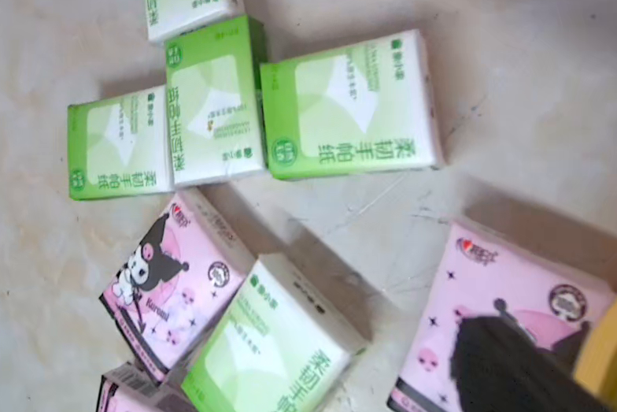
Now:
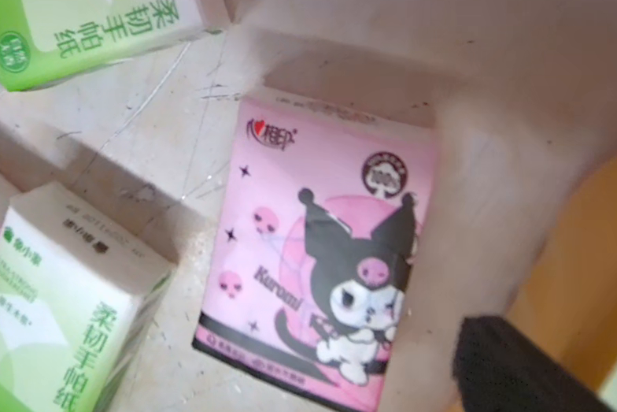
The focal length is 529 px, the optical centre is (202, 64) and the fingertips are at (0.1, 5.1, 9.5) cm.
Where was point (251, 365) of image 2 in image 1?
out of view
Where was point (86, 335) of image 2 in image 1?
[302, 373]
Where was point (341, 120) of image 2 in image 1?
[533, 254]
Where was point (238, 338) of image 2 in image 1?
[428, 405]
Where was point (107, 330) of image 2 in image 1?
[320, 373]
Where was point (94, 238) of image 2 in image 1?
[314, 301]
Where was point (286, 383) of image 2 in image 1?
out of view
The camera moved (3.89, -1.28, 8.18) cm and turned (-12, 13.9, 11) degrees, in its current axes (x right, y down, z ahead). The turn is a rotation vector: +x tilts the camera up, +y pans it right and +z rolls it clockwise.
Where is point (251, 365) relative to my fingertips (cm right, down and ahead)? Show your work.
Match in image 1: out of view, so can't triangulate
Depth ≈ 14.7 cm
Right of the camera ≈ 1.3 cm
Down from the camera ≈ 7.8 cm
Offset = (right, down, depth) − fingertips = (1.3, 7.8, 14.7) − (0.1, 5.1, 9.5) = (1.2, 2.7, 5.2) cm
Is that point where the fingertips would close? no
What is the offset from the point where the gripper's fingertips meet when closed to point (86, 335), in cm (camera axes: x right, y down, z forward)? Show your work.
Match in image 1: (302, 373)
Lens distortion: small
With the camera's turn undone = (302, 373) rotated by (12, -13.9, -11) degrees = (211, 224)
Parallax in x = 211 − 86 = 125 px
Pixels from centre = 211 − 202 = 9 px
Depth = (focal length × move right − pixels from centre × move ahead) / parallax = (529 × 3.89 − 9 × 8.18) / 125 = (2057.81 − 73.62) / 125 = 1984.19 / 125 = 15.9 cm
Right of the camera ≈ -3.5 cm
Down from the camera ≈ 7.6 cm
Offset = (right, down, depth) − fingertips = (-3.5, 7.6, 15.9) − (0.1, 5.1, 9.5) = (-3.6, 2.5, 6.4) cm
Is that point where the fingertips would close? no
